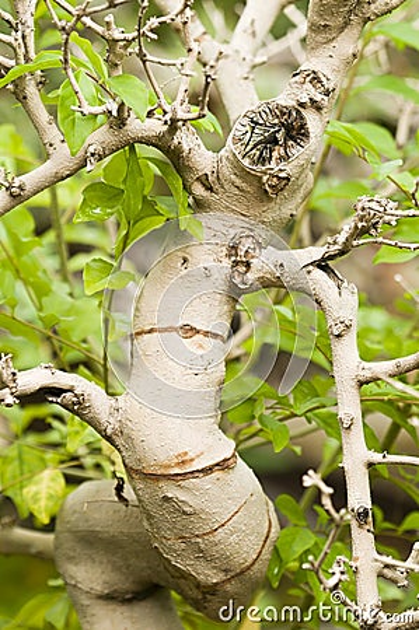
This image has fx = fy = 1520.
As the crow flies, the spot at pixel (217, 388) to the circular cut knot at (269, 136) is 13.0 cm.
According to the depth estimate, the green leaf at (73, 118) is 69.8 cm from the camera.
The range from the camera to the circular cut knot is 73.0 cm.
